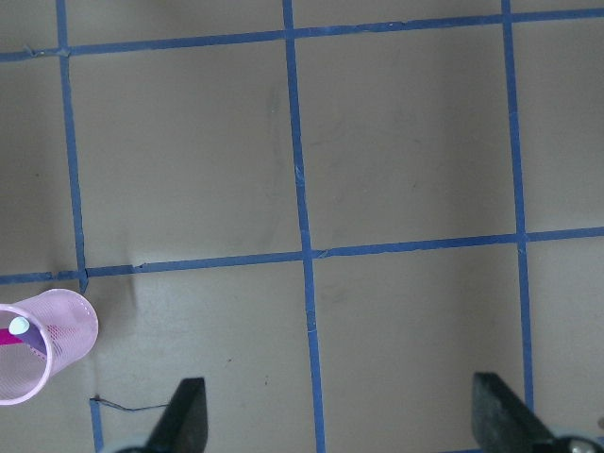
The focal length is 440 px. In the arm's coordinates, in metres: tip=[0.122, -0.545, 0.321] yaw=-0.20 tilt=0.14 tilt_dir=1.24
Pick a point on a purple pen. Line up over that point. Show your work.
Purple pen: at (20, 327)
Where the gripper would land: (311, 285)
Error right in the picture ≈ -0.247 m
Error up in the picture ≈ -0.016 m
Picture right, in the arm's axes = (cos(yaw), sin(yaw)) = (cos(-0.20), sin(-0.20)) = (0.980, -0.199)
Picture up, in the arm's axes = (-sin(yaw), cos(yaw)) = (0.199, 0.980)
Move = error right · picture right + error up · picture up = -0.247 · (0.980, -0.199) + (-0.016) · (0.199, 0.980) = (-0.245, 0.033) m
Target = tip + move = (0.122, -0.545) + (-0.245, 0.033) = (-0.123, -0.512) m
Distance to move = √((-0.245)² + 0.033²) = 0.247 m
Already lined up (within 0.02 m)? 0.247 ≥ 0.02, so no
